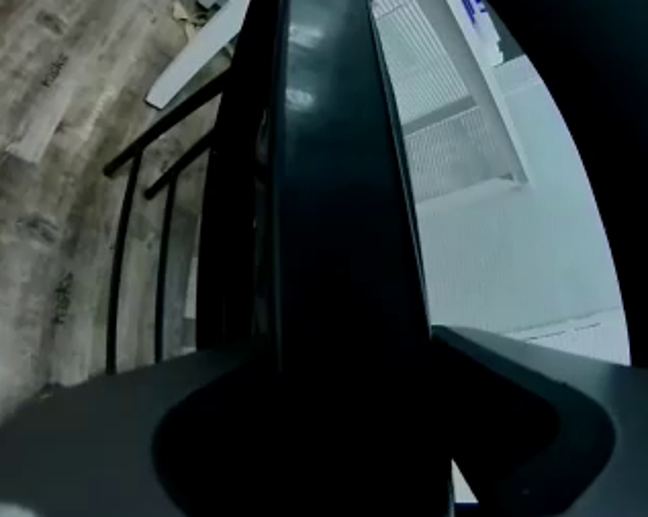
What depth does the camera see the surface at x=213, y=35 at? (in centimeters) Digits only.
51.9
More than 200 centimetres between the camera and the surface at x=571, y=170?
no
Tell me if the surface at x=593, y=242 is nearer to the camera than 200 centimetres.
yes
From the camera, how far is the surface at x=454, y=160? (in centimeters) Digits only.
137.2
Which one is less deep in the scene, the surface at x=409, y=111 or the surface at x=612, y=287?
surface at x=612, y=287
